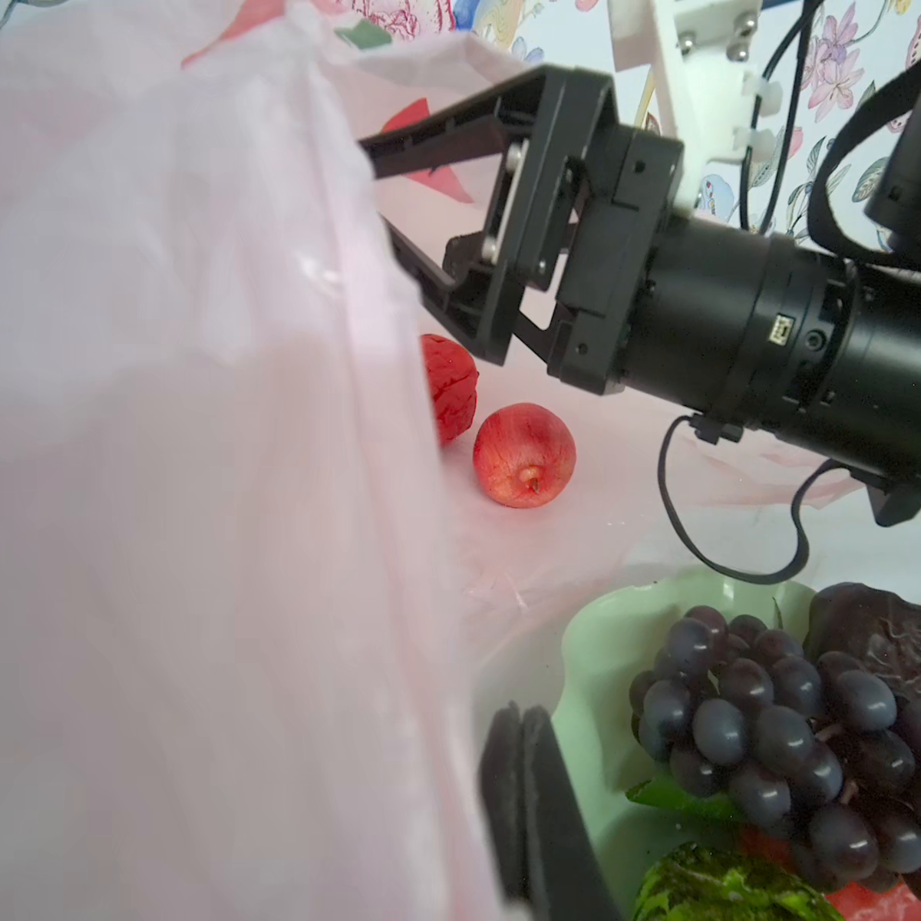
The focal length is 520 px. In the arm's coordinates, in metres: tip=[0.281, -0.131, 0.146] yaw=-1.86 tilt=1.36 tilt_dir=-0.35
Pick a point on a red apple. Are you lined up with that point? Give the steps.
Red apple: pixel (523, 455)
Going straight down, the gripper lands: below the picture
Offset right in the picture ≈ 0.028 m
Offset up in the picture ≈ 0.188 m
Picture right, in the arm's axes = (cos(yaw), sin(yaw)) = (cos(-1.86), sin(-1.86)) = (-0.285, -0.958)
Picture up, in the arm's axes = (-sin(yaw), cos(yaw)) = (0.958, -0.285)
Move = offset right · picture right + offset up · picture up = 0.028 · (-0.285, -0.958) + 0.188 · (0.958, -0.285) = (0.172, -0.080) m
Goal = tip + move = (0.281, -0.131) + (0.172, -0.080) = (0.453, -0.211) m
Length of the move = √(0.172² + (-0.080)²) = 0.190 m
Lined up (within 0.02 m)? 0.190 ≥ 0.02, so no
